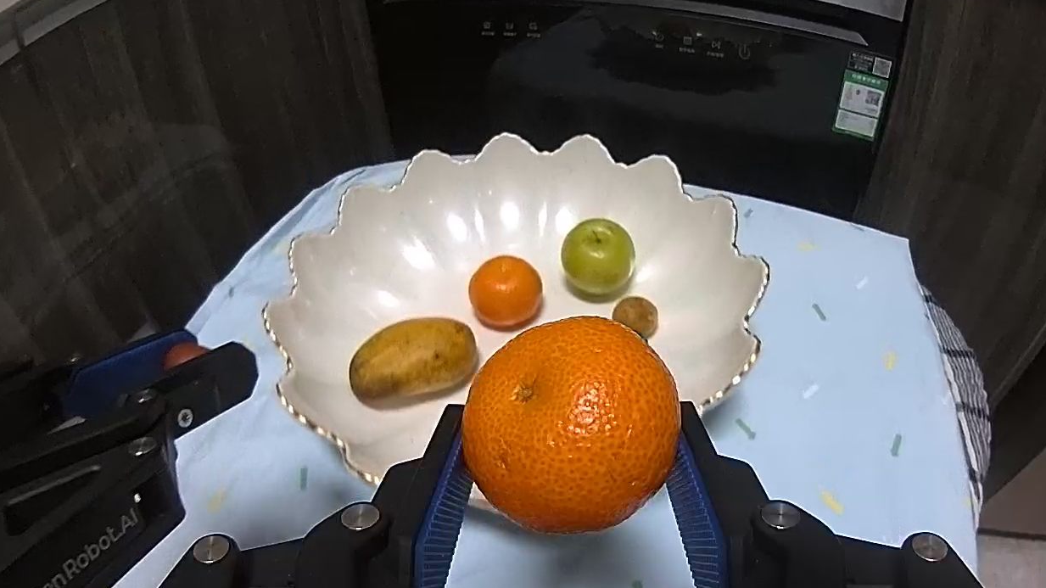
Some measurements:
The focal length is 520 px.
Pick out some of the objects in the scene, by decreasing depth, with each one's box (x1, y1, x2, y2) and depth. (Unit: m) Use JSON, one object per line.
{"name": "white scalloped bowl", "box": [264, 134, 769, 484], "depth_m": 0.368}
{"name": "green fruit", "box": [561, 218, 635, 296], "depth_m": 0.321}
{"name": "small orange tangerine", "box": [468, 255, 542, 329], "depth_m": 0.312}
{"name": "brown potato", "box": [612, 296, 658, 341], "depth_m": 0.306}
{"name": "brown potato", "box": [349, 317, 478, 402], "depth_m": 0.270}

